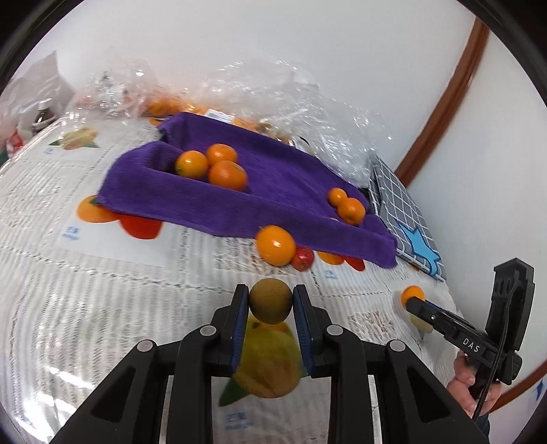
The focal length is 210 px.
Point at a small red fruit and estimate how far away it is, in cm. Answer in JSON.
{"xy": [304, 257], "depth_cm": 19.1}
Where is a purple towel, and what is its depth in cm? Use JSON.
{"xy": [273, 184], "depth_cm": 29.2}
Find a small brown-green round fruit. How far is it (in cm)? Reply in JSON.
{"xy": [270, 301], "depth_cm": 11.1}
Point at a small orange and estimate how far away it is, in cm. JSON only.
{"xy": [413, 294], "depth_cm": 19.8}
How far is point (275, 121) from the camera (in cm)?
40.8
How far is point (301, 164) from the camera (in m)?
0.377
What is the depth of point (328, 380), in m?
0.126
